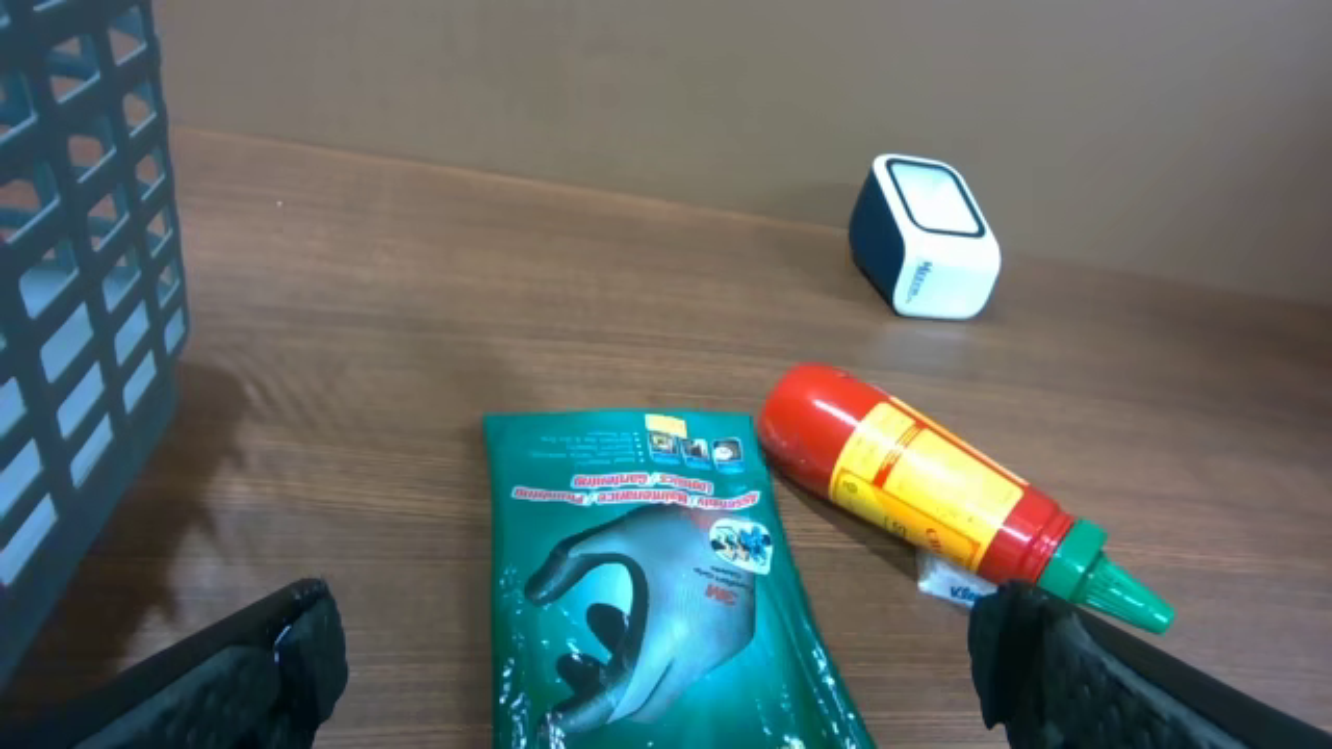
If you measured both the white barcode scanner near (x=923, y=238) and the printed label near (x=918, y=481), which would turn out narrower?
printed label
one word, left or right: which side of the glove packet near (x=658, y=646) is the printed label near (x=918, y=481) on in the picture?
right
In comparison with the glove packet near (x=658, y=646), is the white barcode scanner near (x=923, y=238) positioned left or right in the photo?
right
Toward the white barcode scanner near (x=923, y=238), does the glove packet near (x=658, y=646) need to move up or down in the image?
up
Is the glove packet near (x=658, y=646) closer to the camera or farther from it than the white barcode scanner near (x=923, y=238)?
closer
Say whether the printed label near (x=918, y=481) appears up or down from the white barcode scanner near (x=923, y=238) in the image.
down
